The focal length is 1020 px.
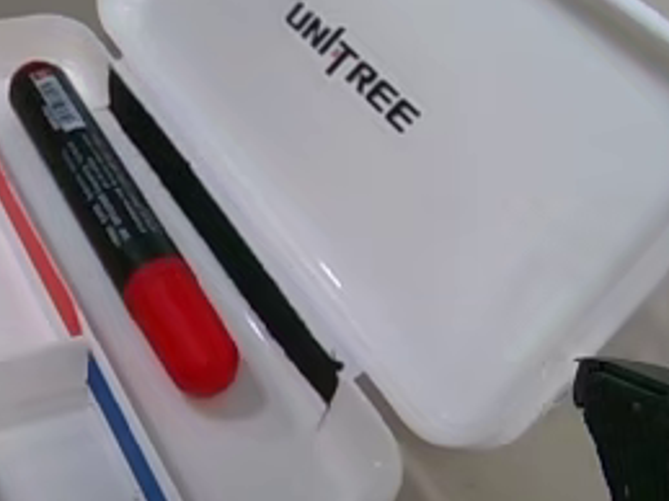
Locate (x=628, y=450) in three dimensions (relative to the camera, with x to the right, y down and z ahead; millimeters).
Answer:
(27, 19, 98)

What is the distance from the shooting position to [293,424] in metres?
0.219

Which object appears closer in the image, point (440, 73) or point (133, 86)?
point (440, 73)

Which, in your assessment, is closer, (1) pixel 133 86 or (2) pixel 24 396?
(2) pixel 24 396

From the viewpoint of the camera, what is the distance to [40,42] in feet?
0.997

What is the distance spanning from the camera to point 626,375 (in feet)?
0.333

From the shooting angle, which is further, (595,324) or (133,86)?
(133,86)

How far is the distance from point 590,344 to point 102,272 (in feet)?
0.369

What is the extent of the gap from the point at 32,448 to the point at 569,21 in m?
0.139

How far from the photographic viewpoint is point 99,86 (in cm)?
29.8

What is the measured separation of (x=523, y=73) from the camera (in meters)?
0.221

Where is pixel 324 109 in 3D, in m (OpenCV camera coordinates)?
(-0.003, -0.034, 0.255)

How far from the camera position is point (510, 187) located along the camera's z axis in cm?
21.8

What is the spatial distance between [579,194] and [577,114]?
0.64 inches

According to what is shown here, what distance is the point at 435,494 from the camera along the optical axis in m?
0.219

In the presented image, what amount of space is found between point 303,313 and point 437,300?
0.034 m

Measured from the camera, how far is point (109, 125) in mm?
287

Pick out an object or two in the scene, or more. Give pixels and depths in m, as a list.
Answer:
- red marker (120, 228): 0.240 m
